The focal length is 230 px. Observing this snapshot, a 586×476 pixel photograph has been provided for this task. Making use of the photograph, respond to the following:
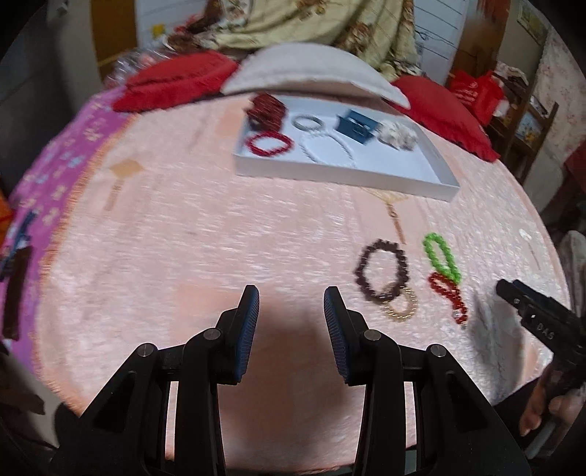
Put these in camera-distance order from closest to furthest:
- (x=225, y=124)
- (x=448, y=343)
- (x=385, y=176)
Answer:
(x=448, y=343)
(x=385, y=176)
(x=225, y=124)

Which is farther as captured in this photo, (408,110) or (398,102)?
(408,110)

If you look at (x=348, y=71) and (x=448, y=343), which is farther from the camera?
(x=348, y=71)

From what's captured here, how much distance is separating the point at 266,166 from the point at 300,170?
0.135 feet

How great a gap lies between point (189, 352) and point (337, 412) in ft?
0.47

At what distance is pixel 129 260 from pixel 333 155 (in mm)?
304

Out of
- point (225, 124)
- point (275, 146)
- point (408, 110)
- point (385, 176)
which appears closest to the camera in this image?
point (385, 176)

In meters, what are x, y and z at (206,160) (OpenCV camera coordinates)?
(-0.117, -0.111, 0.288)

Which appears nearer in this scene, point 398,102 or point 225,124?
point 225,124

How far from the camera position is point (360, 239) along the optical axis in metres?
0.24

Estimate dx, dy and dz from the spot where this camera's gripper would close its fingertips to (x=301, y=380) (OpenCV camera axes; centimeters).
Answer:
(1.0, 7.8, 2.4)

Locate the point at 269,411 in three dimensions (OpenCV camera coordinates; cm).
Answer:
(-1.6, 13.3, 13.8)

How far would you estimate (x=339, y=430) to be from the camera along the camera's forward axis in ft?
0.43

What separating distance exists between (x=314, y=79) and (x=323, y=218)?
35.2 centimetres

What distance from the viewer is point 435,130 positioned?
44.2 centimetres

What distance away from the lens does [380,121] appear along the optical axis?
0.36m

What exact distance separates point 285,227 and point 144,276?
0.15 metres

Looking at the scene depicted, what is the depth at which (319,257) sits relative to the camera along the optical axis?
21.9 centimetres

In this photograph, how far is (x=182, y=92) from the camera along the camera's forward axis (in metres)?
0.37

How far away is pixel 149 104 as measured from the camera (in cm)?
36.8

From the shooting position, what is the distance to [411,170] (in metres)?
0.32

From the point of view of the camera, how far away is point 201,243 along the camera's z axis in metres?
0.22

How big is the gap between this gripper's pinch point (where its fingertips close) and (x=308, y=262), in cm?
8.8

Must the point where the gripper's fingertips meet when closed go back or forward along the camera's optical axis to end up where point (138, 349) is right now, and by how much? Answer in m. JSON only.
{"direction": "back", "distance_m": 0.067}

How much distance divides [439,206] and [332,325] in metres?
0.30

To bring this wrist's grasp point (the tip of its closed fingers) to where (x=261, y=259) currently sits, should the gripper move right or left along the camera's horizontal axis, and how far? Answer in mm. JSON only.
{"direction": "left", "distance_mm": 27}

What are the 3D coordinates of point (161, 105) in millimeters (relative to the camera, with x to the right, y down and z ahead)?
(-287, -301, 378)
